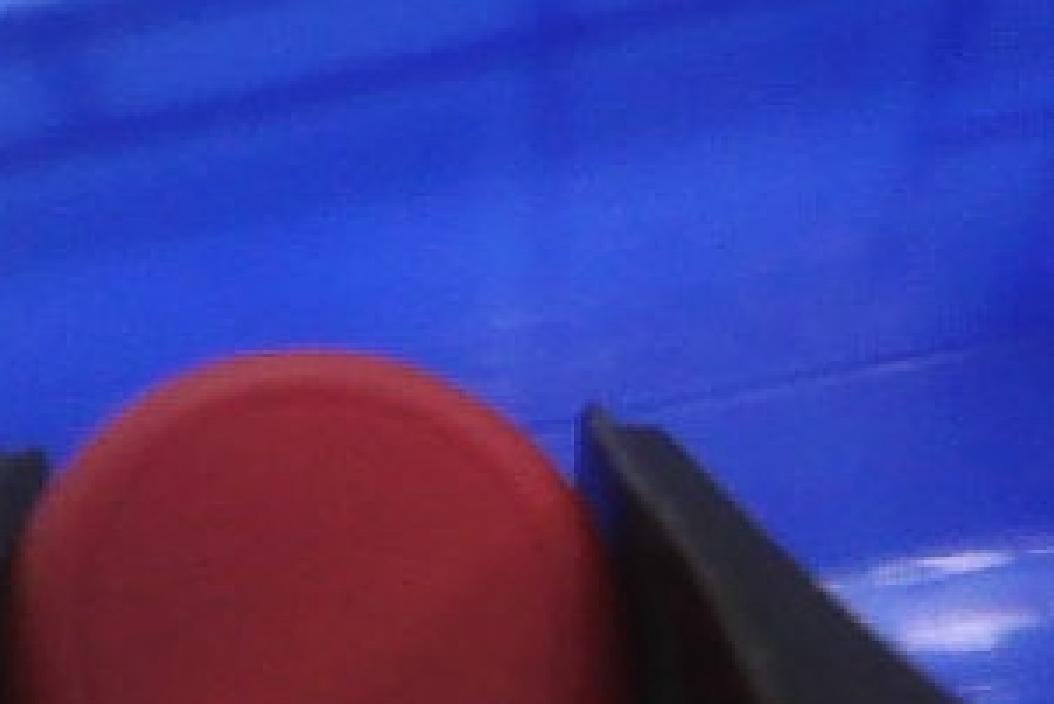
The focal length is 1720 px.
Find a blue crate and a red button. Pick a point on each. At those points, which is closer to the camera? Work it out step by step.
Blue crate: at (901, 117), depth ≈ 28.8 cm
Red button: at (316, 653), depth ≈ 10.0 cm
Depths: 10.0 < 28.8
Closer: red button
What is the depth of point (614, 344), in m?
0.33
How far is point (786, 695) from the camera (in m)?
0.08
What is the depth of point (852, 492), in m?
0.34
